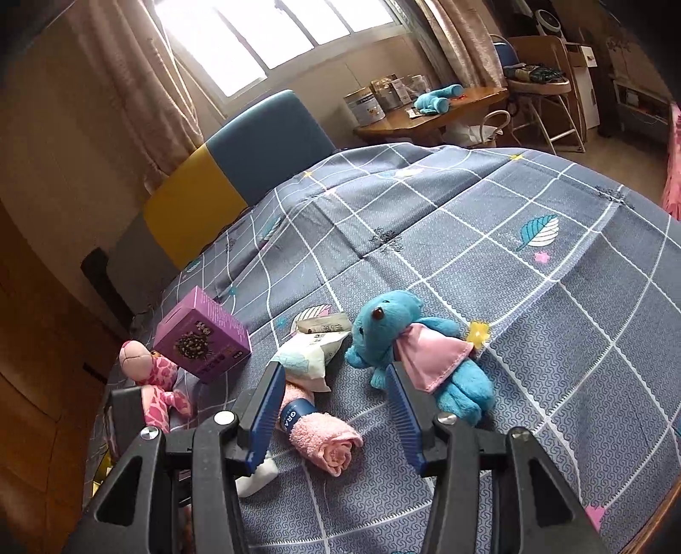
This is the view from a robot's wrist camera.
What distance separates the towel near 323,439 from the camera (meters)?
0.185

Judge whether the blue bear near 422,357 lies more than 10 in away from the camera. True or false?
False

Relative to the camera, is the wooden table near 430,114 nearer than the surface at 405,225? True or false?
False

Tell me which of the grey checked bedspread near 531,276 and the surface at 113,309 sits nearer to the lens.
grey checked bedspread near 531,276

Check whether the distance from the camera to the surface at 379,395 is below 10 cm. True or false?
False

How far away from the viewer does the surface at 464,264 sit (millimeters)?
279

